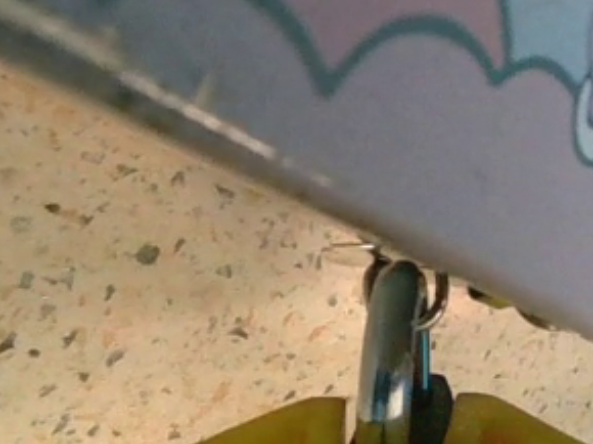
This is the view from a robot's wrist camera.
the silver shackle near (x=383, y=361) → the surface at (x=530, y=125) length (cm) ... 3
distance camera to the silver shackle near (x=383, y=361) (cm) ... 8
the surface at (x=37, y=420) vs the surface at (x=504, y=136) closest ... surface at (x=504, y=136)
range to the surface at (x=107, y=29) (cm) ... 4
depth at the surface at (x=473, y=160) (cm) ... 6
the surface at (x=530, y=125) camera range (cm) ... 6
